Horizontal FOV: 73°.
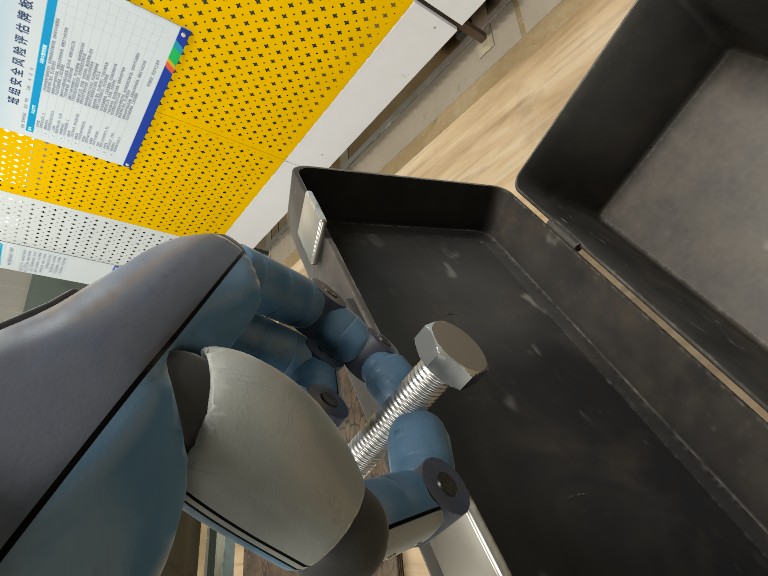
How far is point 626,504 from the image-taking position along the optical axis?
280 mm

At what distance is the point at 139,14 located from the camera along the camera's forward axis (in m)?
1.815

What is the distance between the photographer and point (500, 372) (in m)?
0.344

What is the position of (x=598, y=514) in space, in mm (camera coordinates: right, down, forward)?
(111, 117, 270)

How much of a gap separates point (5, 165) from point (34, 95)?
561mm

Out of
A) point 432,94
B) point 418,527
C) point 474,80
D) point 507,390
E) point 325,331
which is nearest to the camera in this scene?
point 418,527

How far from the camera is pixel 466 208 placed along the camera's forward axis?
48.7cm

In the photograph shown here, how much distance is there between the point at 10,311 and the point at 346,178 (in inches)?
206.04

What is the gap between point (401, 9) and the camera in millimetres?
1870

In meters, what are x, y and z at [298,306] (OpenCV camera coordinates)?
(-0.023, 0.005, 0.138)

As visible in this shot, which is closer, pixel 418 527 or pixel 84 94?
pixel 418 527

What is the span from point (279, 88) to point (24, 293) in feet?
12.595

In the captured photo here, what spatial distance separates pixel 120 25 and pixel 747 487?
2.189 meters

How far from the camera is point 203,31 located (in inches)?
74.68

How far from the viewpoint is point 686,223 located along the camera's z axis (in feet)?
1.540

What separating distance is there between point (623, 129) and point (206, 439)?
515mm

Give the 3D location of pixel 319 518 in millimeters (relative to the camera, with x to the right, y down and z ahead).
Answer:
(-10, 37, 83)

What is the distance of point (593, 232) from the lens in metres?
0.472

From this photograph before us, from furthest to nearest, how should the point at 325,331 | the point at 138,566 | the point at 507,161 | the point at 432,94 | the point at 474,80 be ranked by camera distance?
1. the point at 432,94
2. the point at 474,80
3. the point at 507,161
4. the point at 325,331
5. the point at 138,566

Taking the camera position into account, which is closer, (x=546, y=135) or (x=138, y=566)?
(x=138, y=566)

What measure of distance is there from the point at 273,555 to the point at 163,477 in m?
0.027

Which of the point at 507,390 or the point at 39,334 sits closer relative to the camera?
the point at 39,334

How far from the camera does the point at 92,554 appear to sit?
0.184 ft
